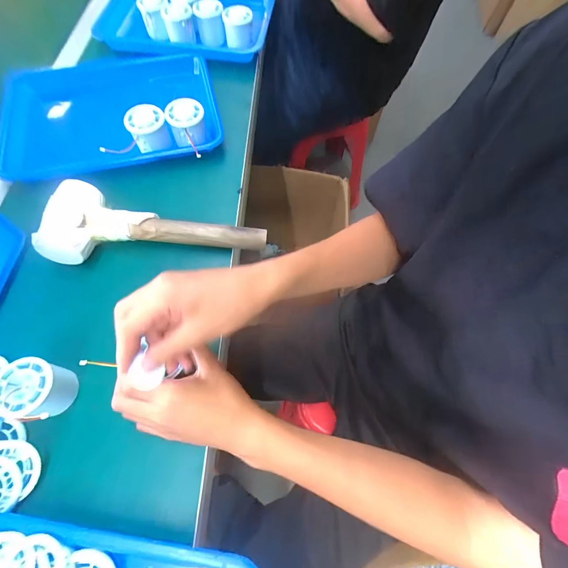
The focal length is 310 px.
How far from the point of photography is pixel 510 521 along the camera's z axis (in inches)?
9.98

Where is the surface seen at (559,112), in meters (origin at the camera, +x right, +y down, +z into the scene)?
(0.149, -0.092, 0.167)

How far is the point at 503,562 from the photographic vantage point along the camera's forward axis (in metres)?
0.250

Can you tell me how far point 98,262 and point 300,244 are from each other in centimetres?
91.7

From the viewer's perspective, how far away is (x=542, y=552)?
232 mm

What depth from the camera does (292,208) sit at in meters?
1.095

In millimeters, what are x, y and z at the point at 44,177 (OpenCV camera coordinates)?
(-386, -172, 498)

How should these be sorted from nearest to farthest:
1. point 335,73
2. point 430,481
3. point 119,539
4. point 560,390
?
point 560,390 < point 119,539 < point 430,481 < point 335,73

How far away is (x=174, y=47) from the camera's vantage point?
0.591 meters

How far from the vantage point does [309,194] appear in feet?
3.417

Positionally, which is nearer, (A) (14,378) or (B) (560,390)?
(B) (560,390)

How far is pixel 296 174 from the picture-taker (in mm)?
947

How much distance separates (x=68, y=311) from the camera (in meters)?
0.409

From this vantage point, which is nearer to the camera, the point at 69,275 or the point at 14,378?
the point at 14,378

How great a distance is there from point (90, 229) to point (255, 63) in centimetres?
47.9

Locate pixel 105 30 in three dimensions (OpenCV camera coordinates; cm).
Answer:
(-35.4, -50.4, 61.6)

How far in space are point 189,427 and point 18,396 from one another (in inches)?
6.96

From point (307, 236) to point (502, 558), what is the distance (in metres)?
1.068

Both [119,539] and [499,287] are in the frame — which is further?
[119,539]

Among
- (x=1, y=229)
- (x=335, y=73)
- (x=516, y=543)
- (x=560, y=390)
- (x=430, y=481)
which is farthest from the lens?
(x=335, y=73)

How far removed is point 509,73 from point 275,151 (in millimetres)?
1084

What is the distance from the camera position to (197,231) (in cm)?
40.6

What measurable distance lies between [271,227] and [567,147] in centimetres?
102.5
